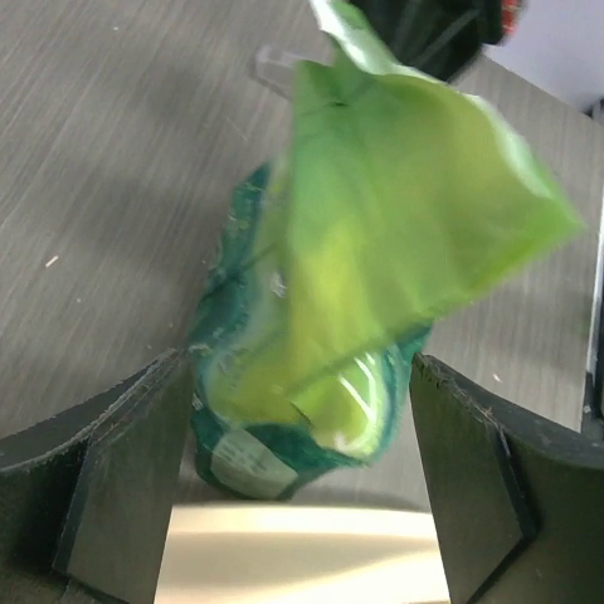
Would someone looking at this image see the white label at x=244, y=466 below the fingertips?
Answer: Yes.
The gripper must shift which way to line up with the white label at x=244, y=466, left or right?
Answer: Left.
